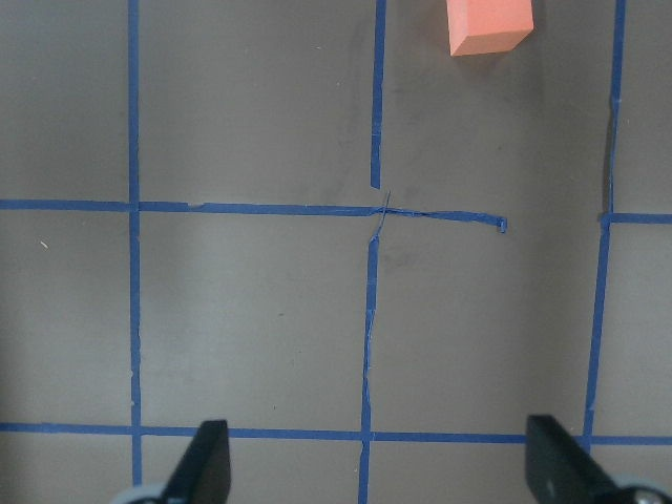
[request] Determine the left-right offset of the orange block seen at [484, 26] from the fingertips. In centimeters, please. Roughly is fine. Use signs: + is left.
[reply] -11
[request] would 50 cm of forward travel leave the gripper short of the orange block seen at [484, 26]
Return a boolean.
[reply] false
[request] Figure out if the end effector must move up or down in its own image frame to point at the orange block seen at [484, 26].
[reply] up
